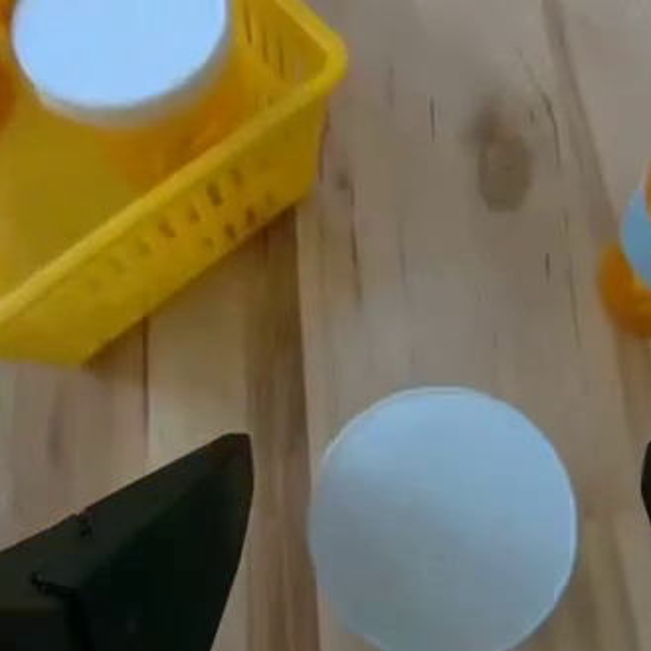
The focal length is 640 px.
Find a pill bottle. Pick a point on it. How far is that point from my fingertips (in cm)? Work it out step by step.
Where the fingertips would meet: at (459, 474), depth ≈ 11.0 cm
Pill bottle: at (442, 519), depth ≈ 10.6 cm
Forward = object depth − fingertip depth = 10.6 − 11.0 = -0.4 cm
Right of the fingertips ≈ -0.3 cm
Down from the fingertips ≈ 0.7 cm
Straight-line distance = √(forward² + right² + down²) = √((-0.4)² + (-0.3)² + 0.7²) = 0.9 cm
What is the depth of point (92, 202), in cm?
19.6
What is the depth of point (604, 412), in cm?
17.6
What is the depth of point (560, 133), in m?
0.203
